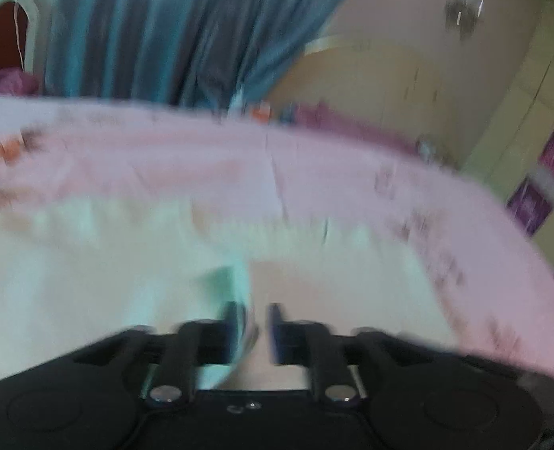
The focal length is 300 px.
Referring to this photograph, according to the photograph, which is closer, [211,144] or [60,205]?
[60,205]

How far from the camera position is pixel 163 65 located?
3.849ft

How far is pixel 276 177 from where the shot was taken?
0.347 metres

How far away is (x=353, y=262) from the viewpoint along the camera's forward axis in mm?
277

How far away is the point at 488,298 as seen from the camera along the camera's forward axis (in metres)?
0.352

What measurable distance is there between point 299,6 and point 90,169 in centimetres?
141.8

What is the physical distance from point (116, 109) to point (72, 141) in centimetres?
10.7

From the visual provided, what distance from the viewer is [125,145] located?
0.280m

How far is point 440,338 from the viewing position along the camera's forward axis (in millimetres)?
243

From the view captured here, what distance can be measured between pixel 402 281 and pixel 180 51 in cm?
132.9

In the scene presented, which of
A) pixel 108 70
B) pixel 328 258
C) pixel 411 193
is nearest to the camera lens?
pixel 328 258

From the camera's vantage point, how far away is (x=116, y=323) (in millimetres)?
149

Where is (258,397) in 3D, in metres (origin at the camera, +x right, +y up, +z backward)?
(-0.004, -0.039, -0.059)

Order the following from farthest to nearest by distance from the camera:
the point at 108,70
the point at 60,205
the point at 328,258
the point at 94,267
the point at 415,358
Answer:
the point at 108,70 → the point at 328,258 → the point at 60,205 → the point at 94,267 → the point at 415,358

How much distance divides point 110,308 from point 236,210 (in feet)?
0.496

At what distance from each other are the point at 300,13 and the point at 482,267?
1379 mm

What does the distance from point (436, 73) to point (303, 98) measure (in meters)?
1.041

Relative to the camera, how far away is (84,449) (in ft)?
0.109

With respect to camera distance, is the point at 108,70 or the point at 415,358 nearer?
the point at 415,358

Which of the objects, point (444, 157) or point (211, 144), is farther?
point (444, 157)

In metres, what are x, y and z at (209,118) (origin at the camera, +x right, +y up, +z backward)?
(-0.094, 0.154, -0.399)

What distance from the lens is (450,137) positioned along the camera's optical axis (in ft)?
6.886

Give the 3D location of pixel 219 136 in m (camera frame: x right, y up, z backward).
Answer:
(-0.073, 0.115, -0.368)
